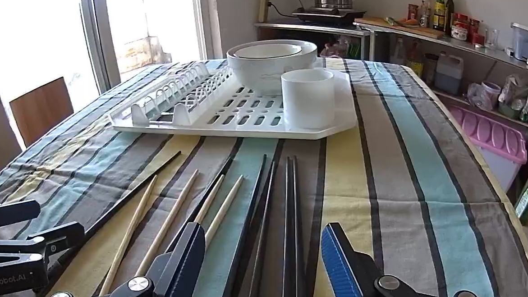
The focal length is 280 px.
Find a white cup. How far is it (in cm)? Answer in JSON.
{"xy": [309, 94], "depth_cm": 32.1}
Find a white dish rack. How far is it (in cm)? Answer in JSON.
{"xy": [199, 112], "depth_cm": 40.7}
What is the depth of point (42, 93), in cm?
91.6
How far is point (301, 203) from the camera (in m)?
0.253
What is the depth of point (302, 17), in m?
1.434
